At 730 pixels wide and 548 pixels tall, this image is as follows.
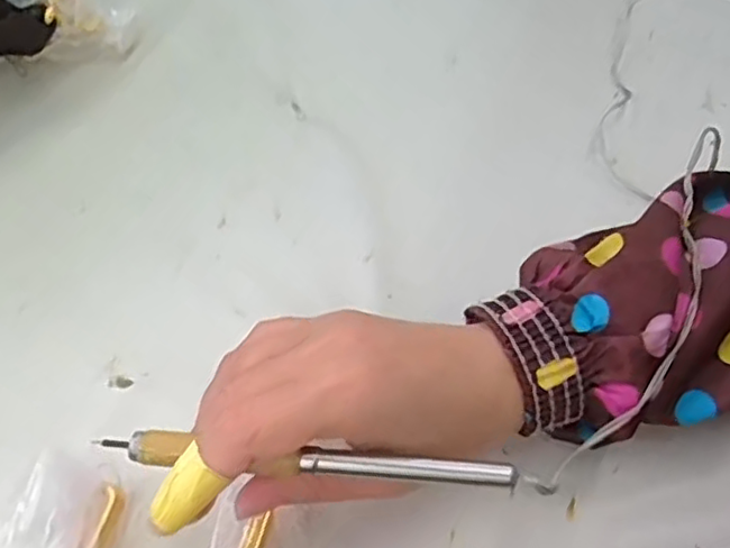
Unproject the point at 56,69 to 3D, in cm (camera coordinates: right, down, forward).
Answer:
(-18.2, -12.2, 46.8)

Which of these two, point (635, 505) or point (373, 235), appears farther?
point (373, 235)

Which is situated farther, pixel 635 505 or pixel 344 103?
pixel 344 103

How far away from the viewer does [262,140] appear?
0.430 metres

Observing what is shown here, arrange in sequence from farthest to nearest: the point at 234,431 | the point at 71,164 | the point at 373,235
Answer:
the point at 71,164 → the point at 373,235 → the point at 234,431

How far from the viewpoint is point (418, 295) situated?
0.370 metres

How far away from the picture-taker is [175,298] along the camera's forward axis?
1.199ft

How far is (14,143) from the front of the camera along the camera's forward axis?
439 mm

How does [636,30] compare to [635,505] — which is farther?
[636,30]

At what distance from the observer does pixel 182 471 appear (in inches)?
8.86

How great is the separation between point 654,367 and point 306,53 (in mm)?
325

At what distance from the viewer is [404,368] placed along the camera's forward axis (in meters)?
0.249

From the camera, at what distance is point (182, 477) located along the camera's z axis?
224mm

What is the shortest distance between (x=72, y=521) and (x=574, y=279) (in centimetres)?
21.0

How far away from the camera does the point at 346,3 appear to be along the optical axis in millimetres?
535

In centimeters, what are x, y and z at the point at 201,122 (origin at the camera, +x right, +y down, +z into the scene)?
(-9.6, -9.0, 45.5)

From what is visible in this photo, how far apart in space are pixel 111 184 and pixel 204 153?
0.172 ft

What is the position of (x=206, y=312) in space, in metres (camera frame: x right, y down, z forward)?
(-0.075, 0.019, 0.360)

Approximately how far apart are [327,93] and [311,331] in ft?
0.759

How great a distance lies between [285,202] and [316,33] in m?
0.161

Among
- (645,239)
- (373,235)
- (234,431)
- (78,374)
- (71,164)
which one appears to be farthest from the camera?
(71,164)

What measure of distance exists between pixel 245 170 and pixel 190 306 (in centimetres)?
9.3

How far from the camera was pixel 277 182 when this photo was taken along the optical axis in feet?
1.342
